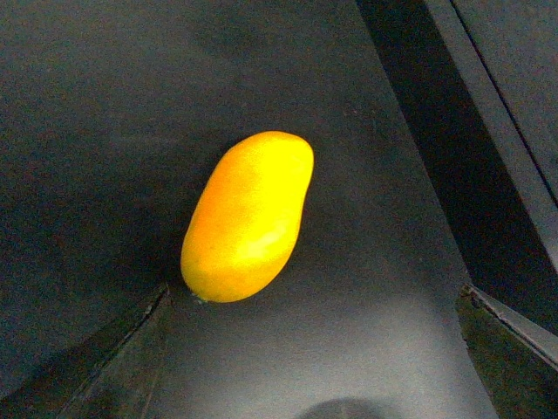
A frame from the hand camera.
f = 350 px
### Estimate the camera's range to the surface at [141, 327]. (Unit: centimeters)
8.0 cm

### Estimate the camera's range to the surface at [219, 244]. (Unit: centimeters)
17.0 cm

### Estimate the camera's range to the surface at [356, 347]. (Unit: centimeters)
21.4 cm

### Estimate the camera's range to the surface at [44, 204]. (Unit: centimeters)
21.4 cm

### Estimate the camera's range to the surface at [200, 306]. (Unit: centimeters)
20.5 cm

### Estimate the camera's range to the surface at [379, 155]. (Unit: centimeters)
26.9 cm

